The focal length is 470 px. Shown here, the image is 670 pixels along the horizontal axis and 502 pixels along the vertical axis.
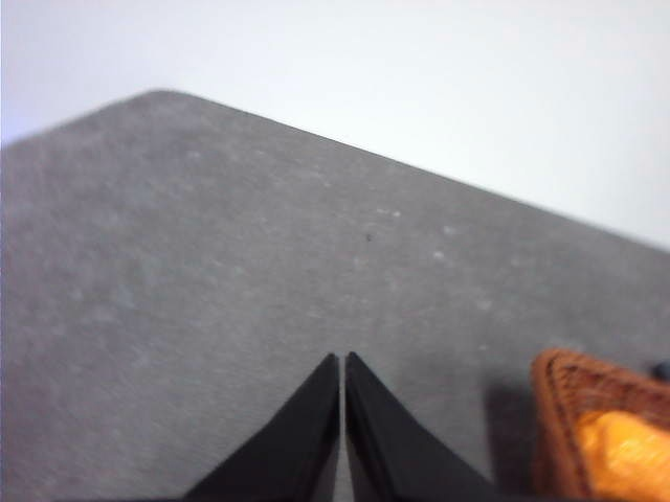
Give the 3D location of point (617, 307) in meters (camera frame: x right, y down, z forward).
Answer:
(0.299, 0.064, 0.532)

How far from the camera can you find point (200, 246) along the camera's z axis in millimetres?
393

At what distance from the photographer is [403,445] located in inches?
3.21

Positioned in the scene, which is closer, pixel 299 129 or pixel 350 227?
pixel 350 227

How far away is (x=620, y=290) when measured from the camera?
0.575 metres

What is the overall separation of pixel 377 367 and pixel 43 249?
0.246m

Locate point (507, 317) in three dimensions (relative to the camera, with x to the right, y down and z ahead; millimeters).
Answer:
(147, 62, 443)

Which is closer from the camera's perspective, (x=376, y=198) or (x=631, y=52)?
(x=376, y=198)

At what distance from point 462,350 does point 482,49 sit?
0.477 meters

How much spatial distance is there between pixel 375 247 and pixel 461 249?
4.53 inches

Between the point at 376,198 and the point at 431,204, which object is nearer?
the point at 376,198

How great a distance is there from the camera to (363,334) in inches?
14.16

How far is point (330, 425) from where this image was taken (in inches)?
3.71

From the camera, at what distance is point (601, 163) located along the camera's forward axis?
0.733 metres

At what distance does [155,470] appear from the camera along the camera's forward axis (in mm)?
226

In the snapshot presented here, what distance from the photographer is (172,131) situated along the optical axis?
1.913 feet

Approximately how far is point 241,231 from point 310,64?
37.0 cm

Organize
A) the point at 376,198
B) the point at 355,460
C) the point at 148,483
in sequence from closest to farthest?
the point at 355,460 → the point at 148,483 → the point at 376,198

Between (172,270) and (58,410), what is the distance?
5.34 inches

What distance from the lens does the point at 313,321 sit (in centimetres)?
35.4

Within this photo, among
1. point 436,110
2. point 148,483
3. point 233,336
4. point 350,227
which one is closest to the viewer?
point 148,483

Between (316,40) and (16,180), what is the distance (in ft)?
1.442

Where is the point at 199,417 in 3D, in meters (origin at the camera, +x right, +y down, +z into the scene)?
(-0.080, 0.090, 0.258)
